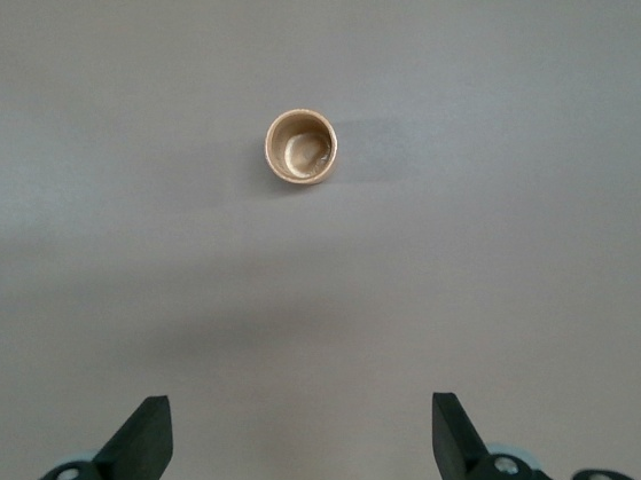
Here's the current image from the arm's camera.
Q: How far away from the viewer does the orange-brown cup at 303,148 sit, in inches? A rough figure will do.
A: 24 in
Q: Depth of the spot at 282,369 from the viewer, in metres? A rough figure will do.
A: 0.66 m
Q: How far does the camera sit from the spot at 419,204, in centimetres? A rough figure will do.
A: 62 cm
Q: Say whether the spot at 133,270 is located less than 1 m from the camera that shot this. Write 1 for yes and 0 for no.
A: 1
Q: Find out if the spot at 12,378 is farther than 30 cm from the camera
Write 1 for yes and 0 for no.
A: 1
